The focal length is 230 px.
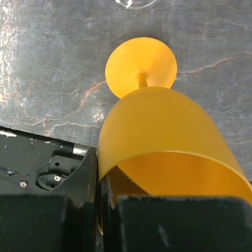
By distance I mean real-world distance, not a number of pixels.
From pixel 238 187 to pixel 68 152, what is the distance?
0.758 ft

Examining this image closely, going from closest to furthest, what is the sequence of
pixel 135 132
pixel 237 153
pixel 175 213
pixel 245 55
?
pixel 175 213, pixel 135 132, pixel 245 55, pixel 237 153

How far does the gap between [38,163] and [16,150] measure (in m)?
0.034

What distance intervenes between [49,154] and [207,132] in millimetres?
242

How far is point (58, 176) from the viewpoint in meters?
0.313

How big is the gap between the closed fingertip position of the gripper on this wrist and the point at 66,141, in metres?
0.160

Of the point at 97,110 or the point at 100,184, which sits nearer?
the point at 100,184

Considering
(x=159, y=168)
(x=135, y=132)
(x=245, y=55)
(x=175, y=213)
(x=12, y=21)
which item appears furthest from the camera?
(x=245, y=55)

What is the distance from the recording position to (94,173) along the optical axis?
99mm

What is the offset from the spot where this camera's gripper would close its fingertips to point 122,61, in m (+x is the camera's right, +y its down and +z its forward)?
(0.013, -0.082, 0.081)

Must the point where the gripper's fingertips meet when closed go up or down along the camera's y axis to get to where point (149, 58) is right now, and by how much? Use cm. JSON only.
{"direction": "up", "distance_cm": 8.4}

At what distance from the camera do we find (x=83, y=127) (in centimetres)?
29.0

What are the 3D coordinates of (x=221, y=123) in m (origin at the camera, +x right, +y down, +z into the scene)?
(0.123, -0.004, 0.308)

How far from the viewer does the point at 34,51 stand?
0.242 meters

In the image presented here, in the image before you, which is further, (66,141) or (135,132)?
(66,141)

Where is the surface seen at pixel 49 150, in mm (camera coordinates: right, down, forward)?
(-104, 33, 300)

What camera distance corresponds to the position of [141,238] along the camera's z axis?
0.031m

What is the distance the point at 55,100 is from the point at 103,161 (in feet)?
0.611

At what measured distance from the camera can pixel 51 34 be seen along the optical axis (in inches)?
9.30

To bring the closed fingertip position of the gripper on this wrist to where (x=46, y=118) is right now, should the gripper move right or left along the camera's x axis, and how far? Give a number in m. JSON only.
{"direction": "left", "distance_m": 0.083}

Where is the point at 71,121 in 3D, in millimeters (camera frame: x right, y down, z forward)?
(-70, -6, 284)

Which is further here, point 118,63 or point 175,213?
point 118,63

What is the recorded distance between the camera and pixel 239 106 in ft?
0.985

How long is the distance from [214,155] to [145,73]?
153 mm

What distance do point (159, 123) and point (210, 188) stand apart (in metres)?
0.055

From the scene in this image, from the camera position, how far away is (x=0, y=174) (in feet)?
1.007

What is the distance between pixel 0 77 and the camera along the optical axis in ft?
0.820
